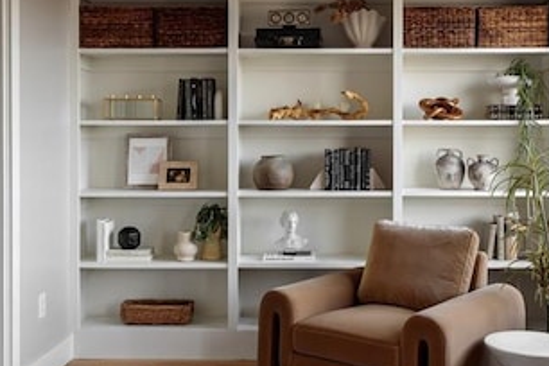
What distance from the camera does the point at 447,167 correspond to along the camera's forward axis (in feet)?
14.7

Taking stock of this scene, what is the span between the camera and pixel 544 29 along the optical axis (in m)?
4.34

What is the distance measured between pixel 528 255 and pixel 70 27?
2813 millimetres

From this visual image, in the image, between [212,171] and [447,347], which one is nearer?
[447,347]

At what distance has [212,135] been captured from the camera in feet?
15.8

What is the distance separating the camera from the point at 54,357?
432 cm

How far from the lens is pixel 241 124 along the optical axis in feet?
14.9

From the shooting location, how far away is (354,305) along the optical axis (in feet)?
12.9

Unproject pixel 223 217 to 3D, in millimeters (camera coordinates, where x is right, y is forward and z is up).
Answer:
(-303, 4698, -206)

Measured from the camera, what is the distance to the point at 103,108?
4.86 metres

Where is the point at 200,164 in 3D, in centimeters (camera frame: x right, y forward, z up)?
(-46, 486, 12)

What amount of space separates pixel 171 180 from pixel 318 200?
2.97ft

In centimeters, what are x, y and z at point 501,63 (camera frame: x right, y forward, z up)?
(139, 469, 73)

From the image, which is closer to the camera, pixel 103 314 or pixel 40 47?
pixel 40 47

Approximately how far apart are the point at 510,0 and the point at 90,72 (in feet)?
8.65

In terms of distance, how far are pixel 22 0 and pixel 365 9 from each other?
189 cm

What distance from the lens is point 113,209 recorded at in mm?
4895

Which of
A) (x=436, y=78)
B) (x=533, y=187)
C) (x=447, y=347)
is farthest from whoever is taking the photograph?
(x=436, y=78)

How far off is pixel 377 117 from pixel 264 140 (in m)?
0.71

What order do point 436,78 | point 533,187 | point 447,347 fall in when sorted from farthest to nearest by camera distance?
point 436,78 → point 533,187 → point 447,347

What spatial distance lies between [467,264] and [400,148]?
1.00 m

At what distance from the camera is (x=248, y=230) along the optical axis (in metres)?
4.86

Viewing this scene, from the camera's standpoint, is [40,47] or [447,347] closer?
[447,347]
